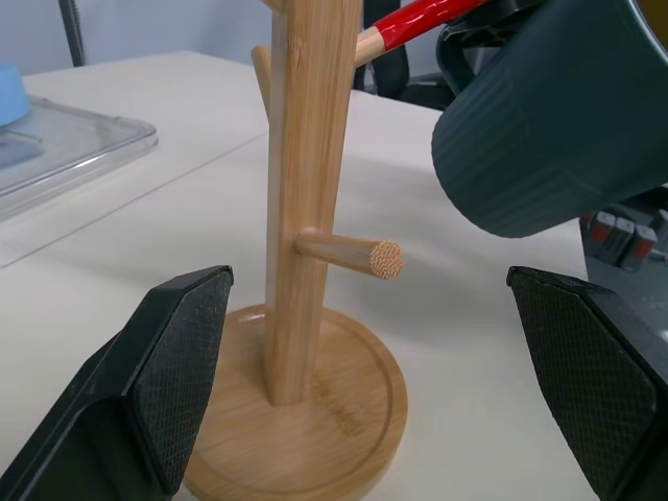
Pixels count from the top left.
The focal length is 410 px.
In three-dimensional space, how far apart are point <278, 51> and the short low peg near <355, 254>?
70 millimetres
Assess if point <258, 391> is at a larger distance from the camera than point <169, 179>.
No
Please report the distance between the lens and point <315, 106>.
140 millimetres
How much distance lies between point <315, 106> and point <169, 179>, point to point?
313 millimetres
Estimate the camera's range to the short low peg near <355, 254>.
129 millimetres
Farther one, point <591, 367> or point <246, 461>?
Point <246, 461>
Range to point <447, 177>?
207 millimetres
